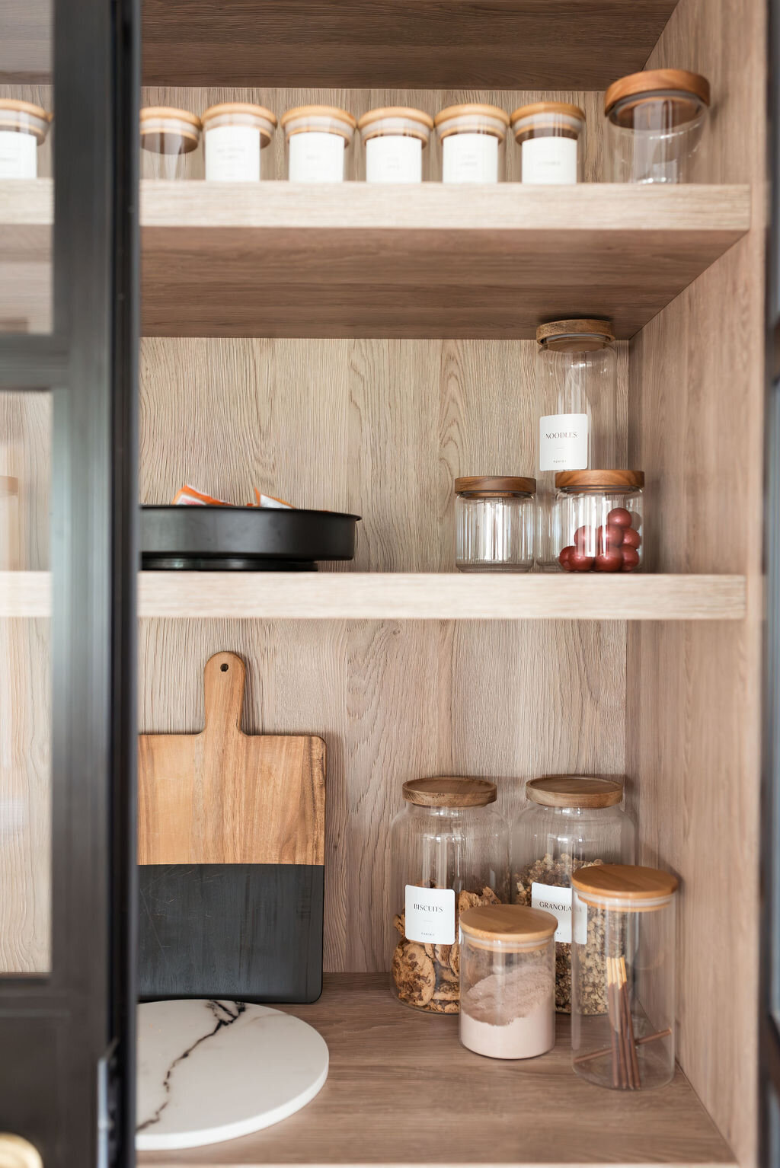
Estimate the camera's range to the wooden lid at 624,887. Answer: 1.36 m
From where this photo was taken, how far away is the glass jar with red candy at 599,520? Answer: 1.42 m
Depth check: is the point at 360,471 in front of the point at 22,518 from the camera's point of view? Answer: no
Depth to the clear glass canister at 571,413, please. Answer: 1.53 m
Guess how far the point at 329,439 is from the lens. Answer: 1.60 m
